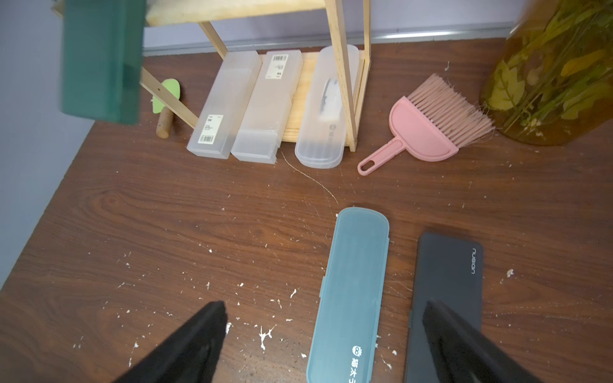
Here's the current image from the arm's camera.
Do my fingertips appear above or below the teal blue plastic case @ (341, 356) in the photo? above
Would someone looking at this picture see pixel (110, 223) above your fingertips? yes
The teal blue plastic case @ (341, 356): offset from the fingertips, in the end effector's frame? right by 3.2 centimetres, down by 19.1 centimetres, forward by 8.5 centimetres
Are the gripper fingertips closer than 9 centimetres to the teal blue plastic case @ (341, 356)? no
